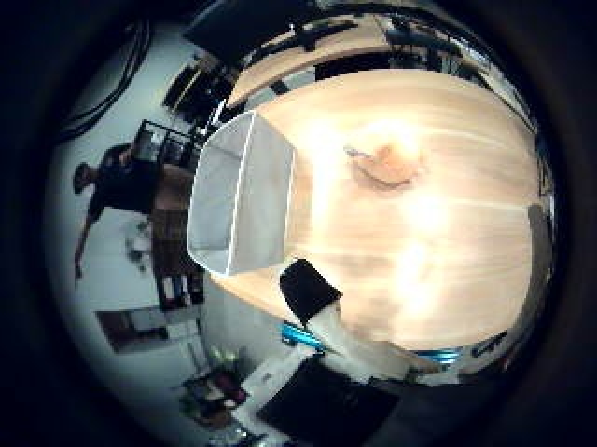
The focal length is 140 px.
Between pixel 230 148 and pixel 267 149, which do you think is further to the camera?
pixel 230 148

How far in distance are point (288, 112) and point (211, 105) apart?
8.662 feet

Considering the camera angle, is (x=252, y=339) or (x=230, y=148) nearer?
(x=230, y=148)

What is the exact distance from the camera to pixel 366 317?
0.23 metres

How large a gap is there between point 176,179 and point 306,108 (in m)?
1.30

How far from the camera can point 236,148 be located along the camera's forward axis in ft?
1.28

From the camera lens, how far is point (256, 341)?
1.36 m

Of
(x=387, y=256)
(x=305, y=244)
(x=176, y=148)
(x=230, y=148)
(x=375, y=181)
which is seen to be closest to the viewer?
(x=387, y=256)

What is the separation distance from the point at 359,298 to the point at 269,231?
0.766ft

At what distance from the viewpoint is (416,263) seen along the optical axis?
202 mm

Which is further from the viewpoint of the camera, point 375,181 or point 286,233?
point 286,233

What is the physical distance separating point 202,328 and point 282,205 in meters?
3.57

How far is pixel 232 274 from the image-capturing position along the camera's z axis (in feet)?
0.73

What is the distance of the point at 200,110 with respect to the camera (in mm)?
1796

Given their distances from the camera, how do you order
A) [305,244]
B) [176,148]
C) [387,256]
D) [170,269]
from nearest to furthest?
[387,256] < [305,244] < [170,269] < [176,148]

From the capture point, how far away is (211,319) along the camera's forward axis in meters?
1.92

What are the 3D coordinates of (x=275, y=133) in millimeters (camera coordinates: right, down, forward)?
(-48, -196, 286)

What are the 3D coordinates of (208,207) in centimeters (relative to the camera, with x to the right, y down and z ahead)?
(-26.2, -3.6, 37.7)

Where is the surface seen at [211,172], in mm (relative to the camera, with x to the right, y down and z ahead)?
(-255, -144, 375)

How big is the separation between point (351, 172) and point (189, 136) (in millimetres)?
2598

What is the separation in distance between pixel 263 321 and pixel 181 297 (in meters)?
1.60

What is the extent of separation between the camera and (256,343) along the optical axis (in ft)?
4.44

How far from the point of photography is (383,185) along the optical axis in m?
0.25
